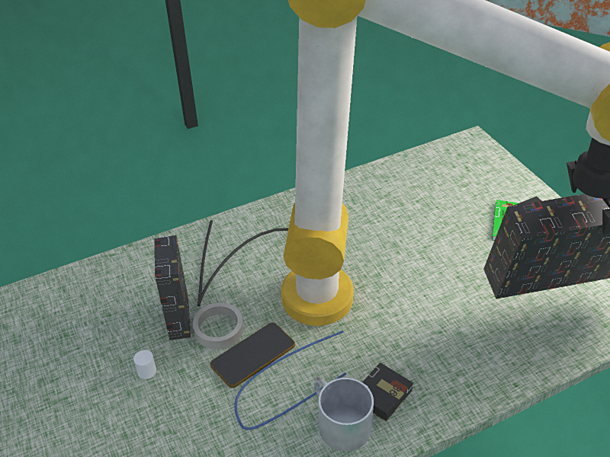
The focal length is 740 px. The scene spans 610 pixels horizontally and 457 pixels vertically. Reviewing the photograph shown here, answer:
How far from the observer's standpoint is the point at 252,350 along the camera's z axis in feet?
4.541

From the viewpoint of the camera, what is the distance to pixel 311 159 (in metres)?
1.190

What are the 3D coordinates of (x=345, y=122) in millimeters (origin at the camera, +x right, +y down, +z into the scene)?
(64, -167, 1160)

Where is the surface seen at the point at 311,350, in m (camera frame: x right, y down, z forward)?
(0.012, 0.230, 1.392)

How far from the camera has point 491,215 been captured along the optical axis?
1.654 meters

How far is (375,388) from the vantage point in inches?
51.07

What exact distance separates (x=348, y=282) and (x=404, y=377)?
239 millimetres

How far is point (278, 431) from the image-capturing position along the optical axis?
126.9 cm

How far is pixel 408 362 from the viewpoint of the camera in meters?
1.368

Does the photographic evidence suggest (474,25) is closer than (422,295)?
Yes

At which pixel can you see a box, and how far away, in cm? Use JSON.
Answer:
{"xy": [171, 287], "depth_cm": 131.7}

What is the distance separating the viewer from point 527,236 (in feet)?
3.891

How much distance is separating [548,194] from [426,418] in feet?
2.236

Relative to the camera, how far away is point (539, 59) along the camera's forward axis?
1025mm

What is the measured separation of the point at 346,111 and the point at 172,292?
458 mm

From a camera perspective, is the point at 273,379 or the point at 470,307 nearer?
the point at 273,379

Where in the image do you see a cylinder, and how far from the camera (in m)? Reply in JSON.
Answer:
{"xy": [145, 364], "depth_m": 1.326}

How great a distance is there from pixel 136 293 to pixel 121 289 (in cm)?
3.5

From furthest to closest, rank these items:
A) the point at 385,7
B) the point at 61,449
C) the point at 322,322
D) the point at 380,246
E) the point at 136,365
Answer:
the point at 380,246
the point at 322,322
the point at 136,365
the point at 61,449
the point at 385,7
